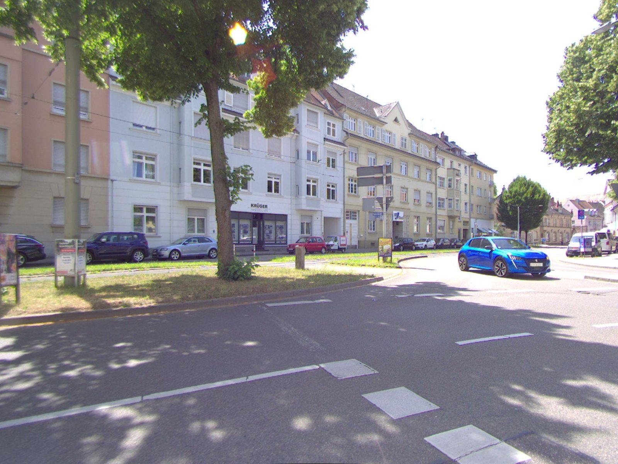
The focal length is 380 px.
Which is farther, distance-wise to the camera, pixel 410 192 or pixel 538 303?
pixel 410 192

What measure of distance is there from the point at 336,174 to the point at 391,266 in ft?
86.0

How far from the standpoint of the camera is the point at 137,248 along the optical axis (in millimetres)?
21055

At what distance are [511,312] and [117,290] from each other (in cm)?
775

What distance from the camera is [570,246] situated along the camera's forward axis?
1085 inches

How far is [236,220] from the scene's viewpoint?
103 ft

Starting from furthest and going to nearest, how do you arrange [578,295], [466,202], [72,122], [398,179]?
[466,202], [398,179], [72,122], [578,295]

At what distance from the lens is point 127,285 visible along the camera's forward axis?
8.66 metres

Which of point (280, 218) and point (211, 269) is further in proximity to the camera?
point (280, 218)

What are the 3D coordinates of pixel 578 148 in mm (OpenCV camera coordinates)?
(15070, -4504, 20940)

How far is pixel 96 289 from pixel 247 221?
24324 millimetres

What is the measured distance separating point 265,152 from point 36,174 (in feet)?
55.0

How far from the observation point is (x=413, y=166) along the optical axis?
52.9 m

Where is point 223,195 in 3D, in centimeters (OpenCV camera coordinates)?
(-244, -102, 1096)

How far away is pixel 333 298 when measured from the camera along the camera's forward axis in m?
8.06

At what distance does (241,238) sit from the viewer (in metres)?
31.7

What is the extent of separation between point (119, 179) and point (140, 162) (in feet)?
6.41

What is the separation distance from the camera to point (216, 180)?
35.9 feet

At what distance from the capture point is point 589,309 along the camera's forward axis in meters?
7.32

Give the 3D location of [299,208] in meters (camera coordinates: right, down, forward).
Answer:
(-0.85, -2.17, 36.32)

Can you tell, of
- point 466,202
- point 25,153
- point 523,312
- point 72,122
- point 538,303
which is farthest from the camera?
point 466,202

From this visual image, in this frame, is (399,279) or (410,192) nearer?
(399,279)

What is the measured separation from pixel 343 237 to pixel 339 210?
613 centimetres
